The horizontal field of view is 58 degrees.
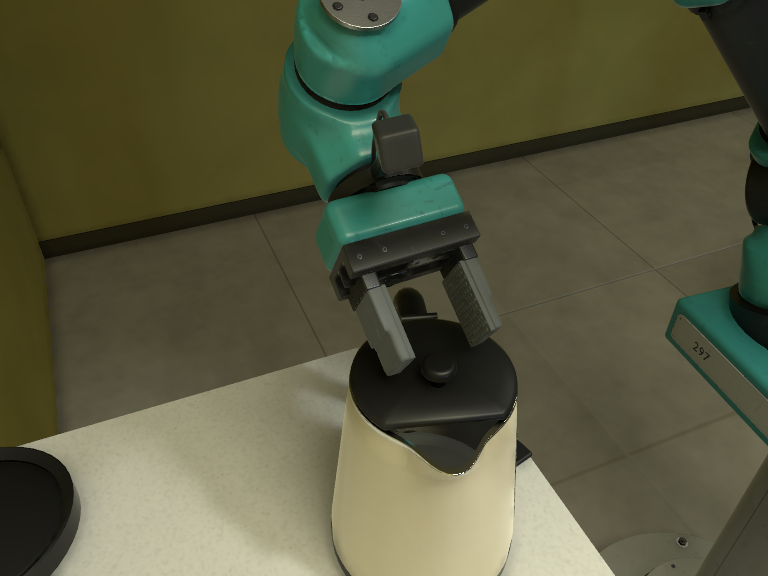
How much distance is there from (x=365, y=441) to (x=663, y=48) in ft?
9.871

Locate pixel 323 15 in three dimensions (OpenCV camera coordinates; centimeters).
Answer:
(-3.6, -16.2, 40.7)

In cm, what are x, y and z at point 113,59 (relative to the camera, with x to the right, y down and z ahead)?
(-83.1, -70.2, 210.8)

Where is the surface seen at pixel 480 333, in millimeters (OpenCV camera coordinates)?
(65, 30, 459)

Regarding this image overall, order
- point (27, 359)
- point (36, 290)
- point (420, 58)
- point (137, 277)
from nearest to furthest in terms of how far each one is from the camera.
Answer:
point (420, 58) < point (27, 359) < point (36, 290) < point (137, 277)

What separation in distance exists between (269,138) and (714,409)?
5.557 ft

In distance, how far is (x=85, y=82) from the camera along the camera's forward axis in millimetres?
2115

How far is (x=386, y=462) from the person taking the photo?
0.462 m

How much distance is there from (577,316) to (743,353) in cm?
129.9

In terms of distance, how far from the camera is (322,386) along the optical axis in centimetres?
74.1

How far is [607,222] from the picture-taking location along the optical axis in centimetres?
261.6

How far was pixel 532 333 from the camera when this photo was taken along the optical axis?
2.136 m

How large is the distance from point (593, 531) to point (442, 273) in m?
1.342

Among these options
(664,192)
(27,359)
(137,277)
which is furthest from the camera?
(664,192)

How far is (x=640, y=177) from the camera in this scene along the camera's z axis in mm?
2878

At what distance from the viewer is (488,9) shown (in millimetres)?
2519

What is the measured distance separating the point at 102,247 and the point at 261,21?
0.971m

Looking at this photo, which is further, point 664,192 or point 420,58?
point 664,192

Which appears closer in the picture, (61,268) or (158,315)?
(158,315)

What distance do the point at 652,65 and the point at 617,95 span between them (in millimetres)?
193

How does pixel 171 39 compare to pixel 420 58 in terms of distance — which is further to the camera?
pixel 171 39

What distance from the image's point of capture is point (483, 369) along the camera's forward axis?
480mm

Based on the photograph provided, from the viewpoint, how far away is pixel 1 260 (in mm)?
1672
